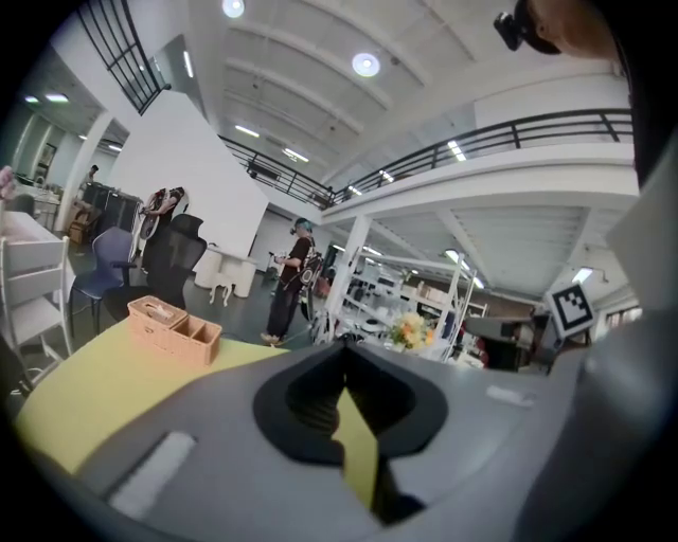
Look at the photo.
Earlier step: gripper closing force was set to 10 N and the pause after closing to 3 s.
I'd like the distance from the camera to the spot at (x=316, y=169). Roughly 561 cm
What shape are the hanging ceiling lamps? round
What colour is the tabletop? yellow
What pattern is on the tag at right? black and white blocky squares
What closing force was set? 10 N
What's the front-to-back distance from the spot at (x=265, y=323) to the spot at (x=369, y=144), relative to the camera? Roughly 157 cm
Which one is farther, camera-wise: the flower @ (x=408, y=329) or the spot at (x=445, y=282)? The spot at (x=445, y=282)
